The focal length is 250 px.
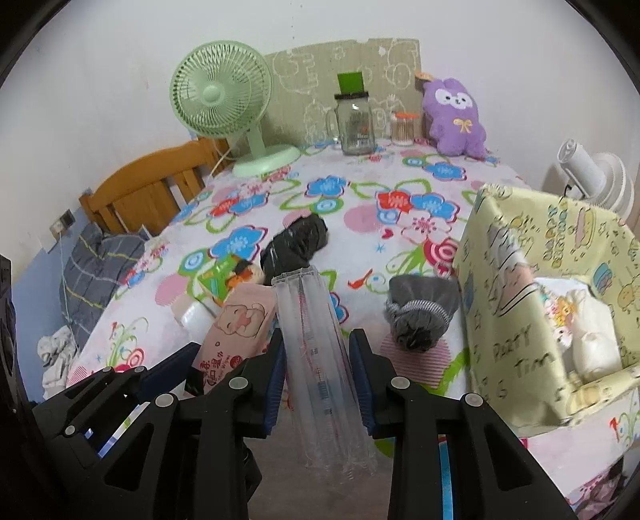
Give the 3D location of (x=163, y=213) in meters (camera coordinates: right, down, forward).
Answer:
(-0.606, -0.239, 0.812)

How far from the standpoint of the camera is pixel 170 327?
23.7 centimetres

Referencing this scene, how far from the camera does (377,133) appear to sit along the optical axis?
56.0cm

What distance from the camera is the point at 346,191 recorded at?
1.207ft

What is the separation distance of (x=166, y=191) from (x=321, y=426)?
3.058 feet

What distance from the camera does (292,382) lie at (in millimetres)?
101

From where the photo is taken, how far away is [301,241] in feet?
0.786

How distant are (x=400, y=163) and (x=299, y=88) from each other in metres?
0.344

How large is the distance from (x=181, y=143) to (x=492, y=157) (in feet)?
2.923

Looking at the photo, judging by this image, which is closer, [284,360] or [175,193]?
[284,360]

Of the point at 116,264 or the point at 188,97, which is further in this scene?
the point at 116,264

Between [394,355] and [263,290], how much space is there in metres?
0.109

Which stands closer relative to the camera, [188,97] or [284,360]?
[284,360]

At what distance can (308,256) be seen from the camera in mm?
256

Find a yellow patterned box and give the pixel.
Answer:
[532, 288]

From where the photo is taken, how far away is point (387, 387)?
0.246ft

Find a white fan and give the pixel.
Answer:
(592,176)

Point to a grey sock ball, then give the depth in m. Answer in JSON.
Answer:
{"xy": [420, 312], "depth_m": 0.155}

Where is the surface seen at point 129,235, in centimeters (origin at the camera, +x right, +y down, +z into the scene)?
(-78.5, -16.0, 79.5)

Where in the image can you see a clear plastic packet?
[316, 352]

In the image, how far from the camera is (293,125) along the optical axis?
58.1cm
